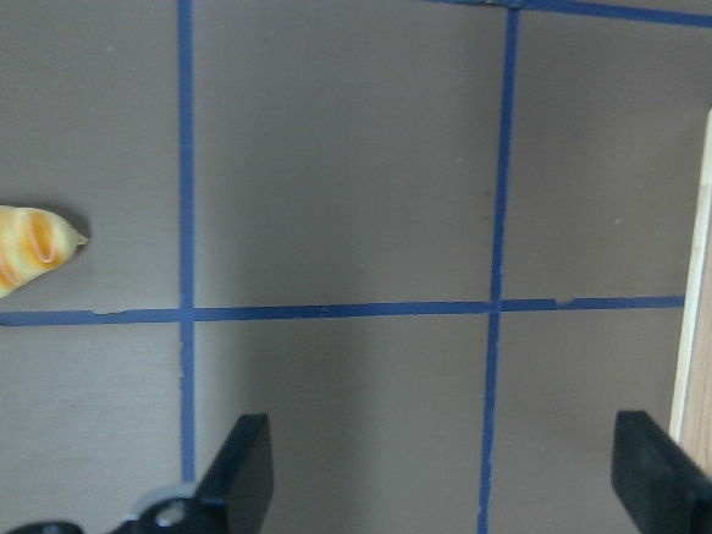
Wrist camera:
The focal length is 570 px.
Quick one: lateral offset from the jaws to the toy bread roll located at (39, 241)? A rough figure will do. left 24 cm
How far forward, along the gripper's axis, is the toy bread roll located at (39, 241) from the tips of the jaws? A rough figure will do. 19 cm
